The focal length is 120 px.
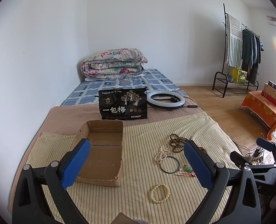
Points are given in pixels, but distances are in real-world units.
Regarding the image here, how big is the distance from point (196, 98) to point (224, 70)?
93.2 centimetres

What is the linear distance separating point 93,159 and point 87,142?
0.310m

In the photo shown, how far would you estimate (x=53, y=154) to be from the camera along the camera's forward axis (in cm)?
35.5

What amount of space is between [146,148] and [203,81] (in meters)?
2.119

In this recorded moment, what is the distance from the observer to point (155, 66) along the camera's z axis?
1731 mm

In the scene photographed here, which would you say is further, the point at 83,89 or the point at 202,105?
the point at 202,105

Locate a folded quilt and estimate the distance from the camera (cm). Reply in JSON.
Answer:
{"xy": [114, 63], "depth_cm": 116.8}

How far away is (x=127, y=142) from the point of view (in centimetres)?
44.5

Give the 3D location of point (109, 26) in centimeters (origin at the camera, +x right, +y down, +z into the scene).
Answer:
(-41.8, -125.1, 129.7)

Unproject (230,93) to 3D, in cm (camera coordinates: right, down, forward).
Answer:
(179.4, -34.6, 166.8)

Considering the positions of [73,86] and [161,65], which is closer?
[73,86]

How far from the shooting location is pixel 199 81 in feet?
6.404

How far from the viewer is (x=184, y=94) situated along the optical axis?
33.90 inches

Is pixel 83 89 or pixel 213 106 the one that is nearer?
pixel 83 89

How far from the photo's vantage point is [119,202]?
0.243 meters

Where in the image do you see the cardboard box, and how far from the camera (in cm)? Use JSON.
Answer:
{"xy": [102, 152], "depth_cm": 39.1}

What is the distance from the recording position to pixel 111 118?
0.575 meters

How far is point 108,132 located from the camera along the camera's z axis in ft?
1.595

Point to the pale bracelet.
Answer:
(160, 193)

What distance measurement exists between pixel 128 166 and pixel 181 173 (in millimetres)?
178
